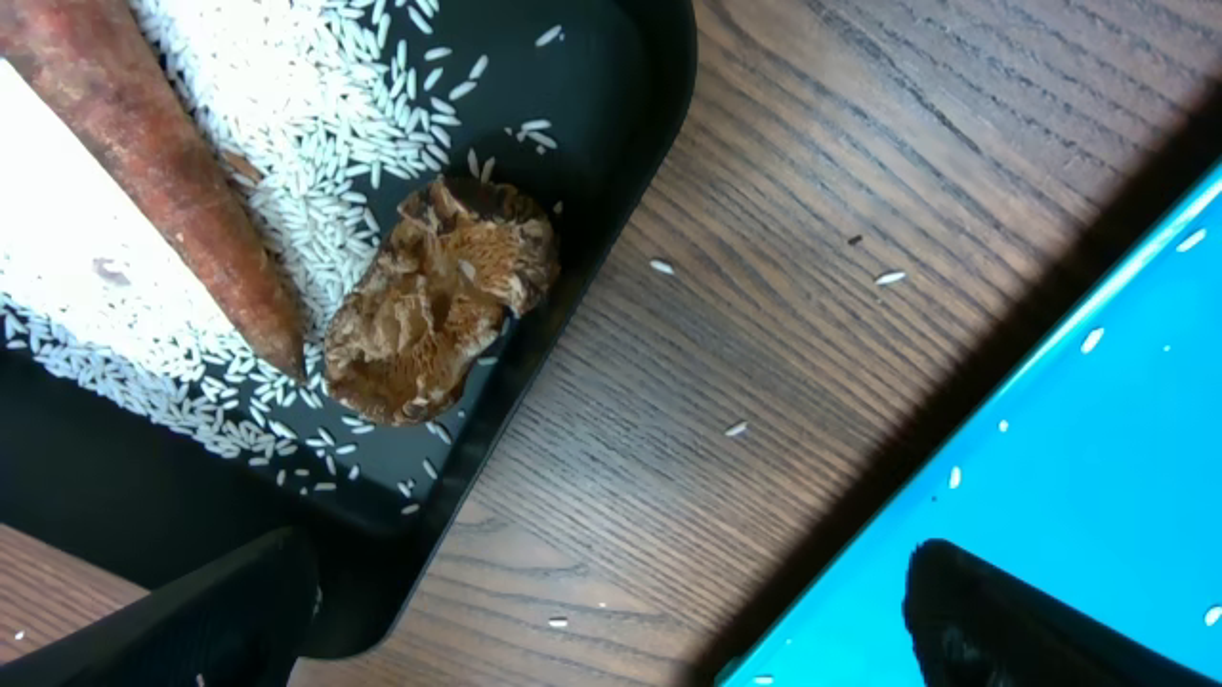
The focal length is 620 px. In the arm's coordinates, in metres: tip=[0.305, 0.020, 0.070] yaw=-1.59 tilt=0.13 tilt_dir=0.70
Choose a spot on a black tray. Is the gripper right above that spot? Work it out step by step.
Black tray: at (615, 172)
Where the gripper would land: (634, 369)
Offset right in the picture ≈ -0.005 m
Offset up in the picture ≈ 0.052 m
Picture right, in the arm's axes = (cos(yaw), sin(yaw)) = (cos(-1.59), sin(-1.59)) = (-0.019, -1.000)
Picture up, in the arm's axes = (-sin(yaw), cos(yaw)) = (1.000, -0.019)
Move = offset right · picture right + offset up · picture up = -0.005 · (-0.019, -1.000) + 0.052 · (1.000, -0.019) = (0.052, 0.004) m
Goal = tip + move = (0.305, 0.020) + (0.052, 0.004) = (0.357, 0.024) m
Distance to move = √(0.052² + 0.004²) = 0.052 m
Lined up (within 0.02 m)? 0.052 ≥ 0.02, so no
